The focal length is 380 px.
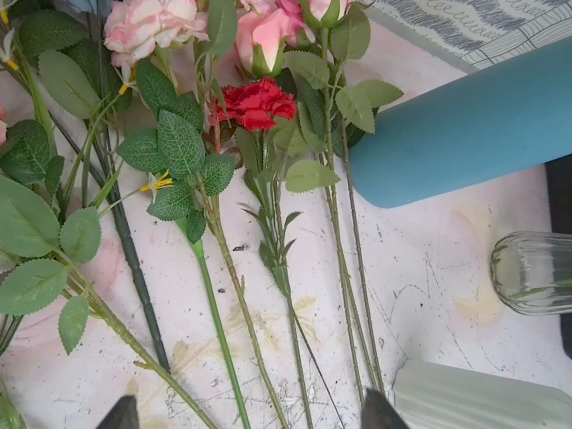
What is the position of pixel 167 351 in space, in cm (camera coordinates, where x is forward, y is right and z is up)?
(29.7, -9.4, -10.1)

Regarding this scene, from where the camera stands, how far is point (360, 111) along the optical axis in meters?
0.362

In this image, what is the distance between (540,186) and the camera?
0.659 meters

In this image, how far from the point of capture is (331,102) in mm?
357

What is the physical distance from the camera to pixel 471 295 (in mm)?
519

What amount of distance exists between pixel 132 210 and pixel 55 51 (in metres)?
0.118

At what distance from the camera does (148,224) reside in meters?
0.300

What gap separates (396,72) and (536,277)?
0.961 feet

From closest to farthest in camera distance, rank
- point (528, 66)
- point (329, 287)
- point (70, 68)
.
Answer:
point (70, 68), point (528, 66), point (329, 287)

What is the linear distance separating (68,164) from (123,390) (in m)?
0.161

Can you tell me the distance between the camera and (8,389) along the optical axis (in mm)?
238

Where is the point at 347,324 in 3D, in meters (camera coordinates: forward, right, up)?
(0.384, 0.058, -0.099)

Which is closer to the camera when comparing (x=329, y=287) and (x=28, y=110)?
(x=28, y=110)

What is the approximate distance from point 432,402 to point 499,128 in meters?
0.241

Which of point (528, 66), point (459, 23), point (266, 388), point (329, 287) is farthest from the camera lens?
point (459, 23)

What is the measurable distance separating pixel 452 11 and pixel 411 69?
9.2cm

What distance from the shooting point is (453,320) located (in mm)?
493

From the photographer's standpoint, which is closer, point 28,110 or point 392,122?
point 28,110

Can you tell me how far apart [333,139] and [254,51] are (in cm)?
11.2

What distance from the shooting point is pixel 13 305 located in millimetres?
208

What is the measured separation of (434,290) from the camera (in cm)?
48.3

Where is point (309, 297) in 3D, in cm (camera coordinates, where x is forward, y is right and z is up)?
(38.0, 2.1, -7.5)

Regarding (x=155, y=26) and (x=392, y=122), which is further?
(x=392, y=122)
